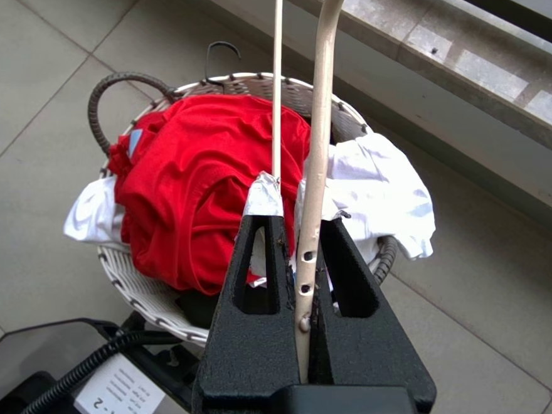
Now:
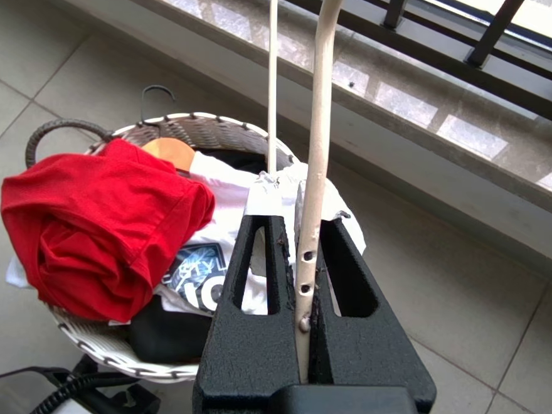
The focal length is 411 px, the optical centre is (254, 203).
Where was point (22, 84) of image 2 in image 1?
[82, 37]
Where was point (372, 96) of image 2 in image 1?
[456, 65]
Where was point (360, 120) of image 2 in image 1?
[437, 92]
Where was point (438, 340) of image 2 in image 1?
[494, 334]
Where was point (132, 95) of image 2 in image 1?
[190, 54]
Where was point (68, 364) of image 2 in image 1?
[117, 319]
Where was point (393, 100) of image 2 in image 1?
[480, 71]
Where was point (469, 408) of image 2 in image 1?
[522, 407]
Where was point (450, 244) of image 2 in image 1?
[519, 234]
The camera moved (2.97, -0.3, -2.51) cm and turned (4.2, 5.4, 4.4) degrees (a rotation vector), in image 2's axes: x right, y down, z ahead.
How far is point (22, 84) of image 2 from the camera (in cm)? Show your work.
In image 1: (82, 37)
Lens distortion: small
Corrected for the turn = (82, 37) rotated by (-4.2, -5.4, -4.4) degrees = (28, 80)
Disparity in x = 28 - 22 = 6 px, too small to triangulate
Depth ~ 102.4 cm
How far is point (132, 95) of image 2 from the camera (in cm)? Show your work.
In image 1: (190, 54)
Lens distortion: small
Corrected for the turn = (190, 54) rotated by (-4.2, -5.4, -4.4) degrees = (141, 91)
Disparity in x = 141 - 132 = 9 px, too small to triangulate
Depth ~ 97.7 cm
